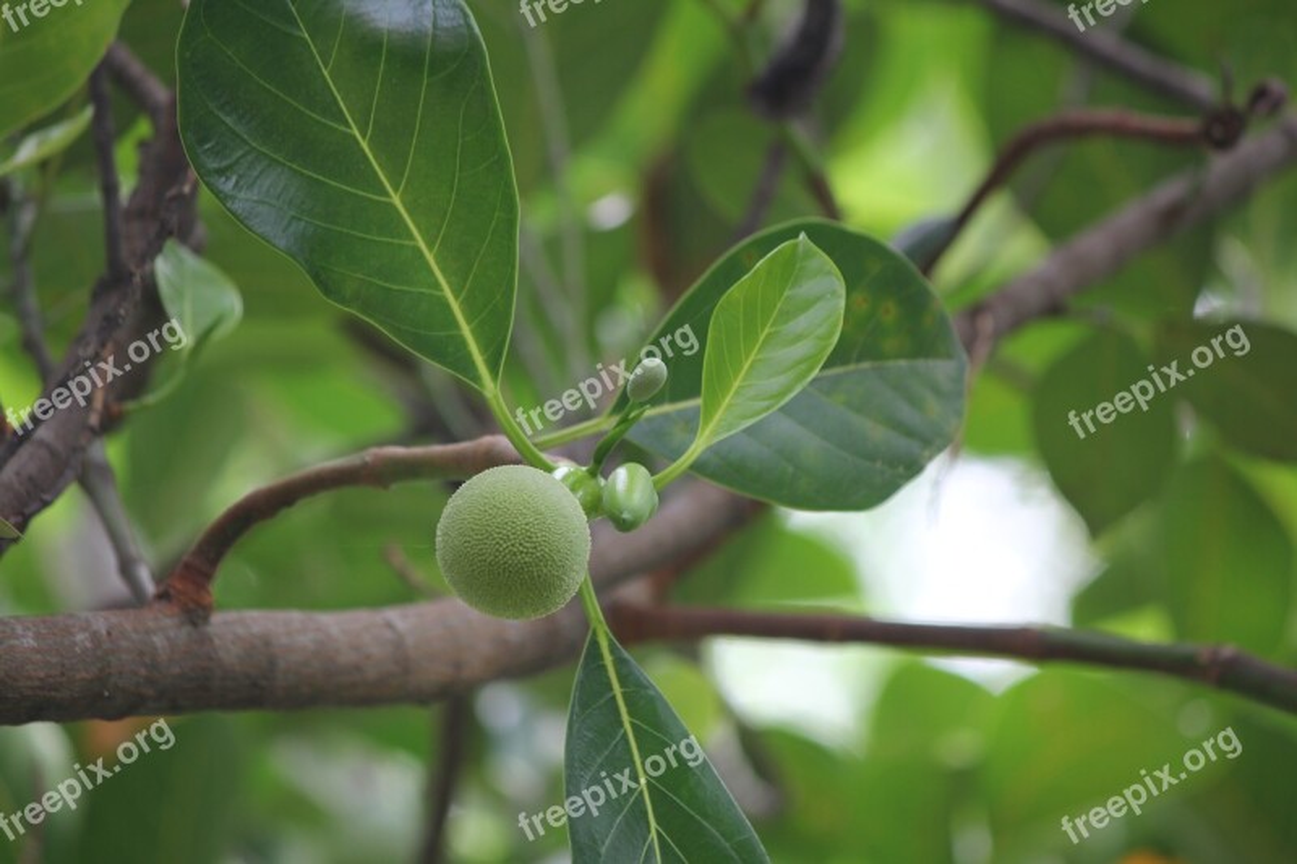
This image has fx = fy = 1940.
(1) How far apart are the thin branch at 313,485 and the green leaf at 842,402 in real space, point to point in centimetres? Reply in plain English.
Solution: Looks like 17.2 cm.
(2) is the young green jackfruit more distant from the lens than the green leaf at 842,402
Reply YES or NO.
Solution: NO
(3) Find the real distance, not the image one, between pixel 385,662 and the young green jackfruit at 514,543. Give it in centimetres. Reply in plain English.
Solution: Approximately 11.2 cm.
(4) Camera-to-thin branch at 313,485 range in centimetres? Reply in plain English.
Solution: Somewhere near 52.8 cm.
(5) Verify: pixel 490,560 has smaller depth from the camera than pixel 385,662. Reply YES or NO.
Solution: YES
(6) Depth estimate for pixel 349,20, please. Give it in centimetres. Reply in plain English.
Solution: 52.3 cm from the camera.
